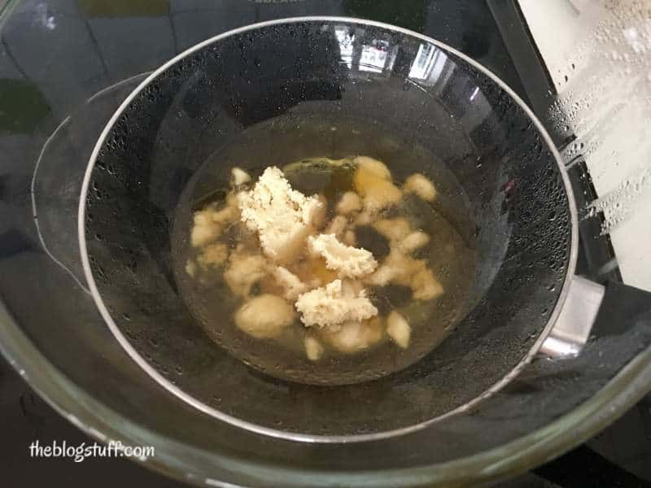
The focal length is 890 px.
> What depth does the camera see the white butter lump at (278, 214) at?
approximately 348 mm
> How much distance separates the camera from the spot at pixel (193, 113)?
approximately 367 mm
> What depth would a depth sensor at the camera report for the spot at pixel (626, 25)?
approximately 339 mm
